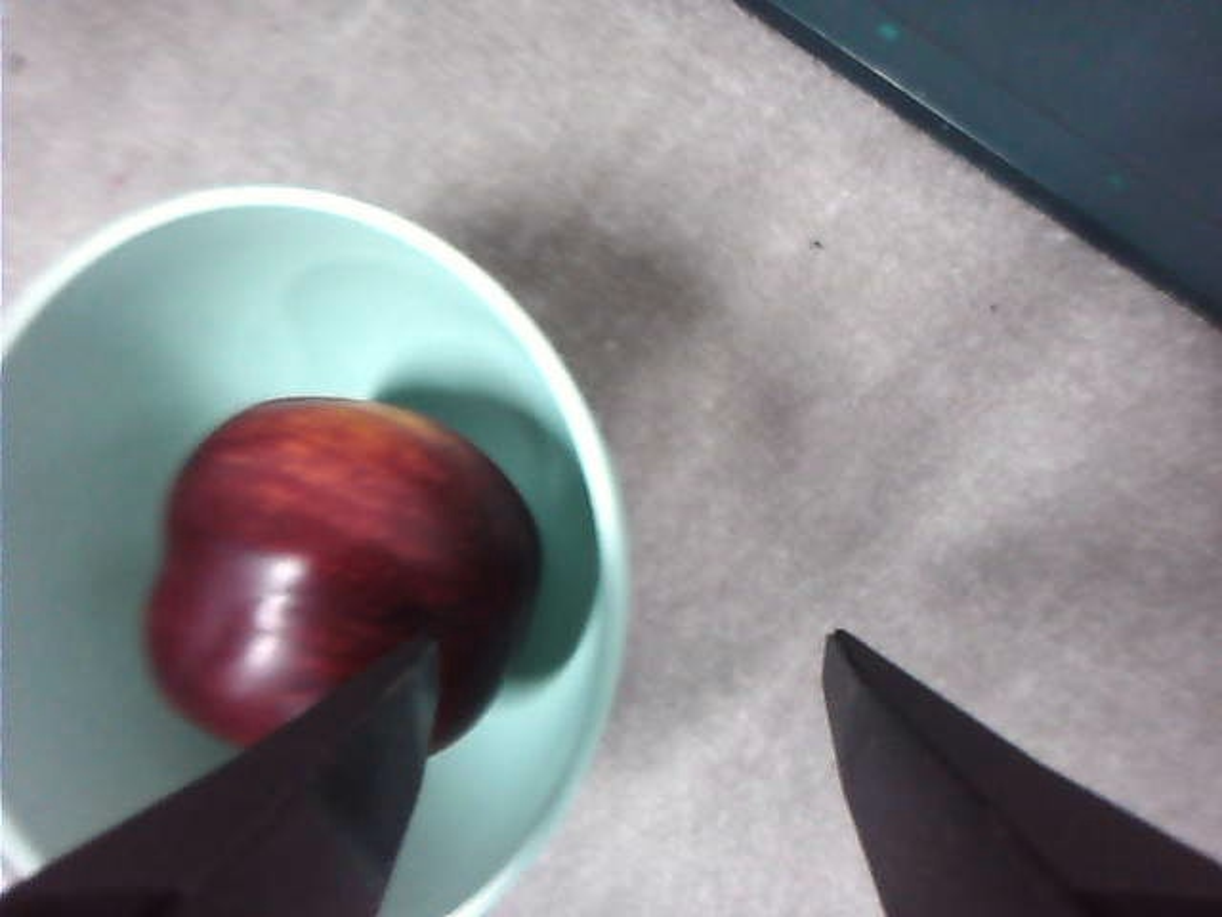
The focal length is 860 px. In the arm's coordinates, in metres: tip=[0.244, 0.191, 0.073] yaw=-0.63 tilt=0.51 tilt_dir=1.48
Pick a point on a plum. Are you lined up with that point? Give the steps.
Plum: at (335, 562)
Going straight down, the gripper lands at: (696, 621)
Offset right in the image ~ -0.043 m
Offset up in the image ~ 0.013 m
Image right, in the arm's axes = (cos(yaw), sin(yaw)) = (cos(-0.63), sin(-0.63)) = (0.808, -0.589)
Image up, in the arm's axes = (-sin(yaw), cos(yaw)) = (0.589, 0.808)
Move = offset right * image right + offset up * image up = -0.043 * (0.808, -0.589) + 0.013 * (0.589, 0.808) = (-0.027, 0.036) m
Goal = tip + move = (0.244, 0.191) + (-0.027, 0.036) = (0.217, 0.227) m
Distance to move = sqrt((-0.027)**2 + 0.036**2) = 0.045 m
Lined up (within 0.02 m)? 0.045 >= 0.02, so no
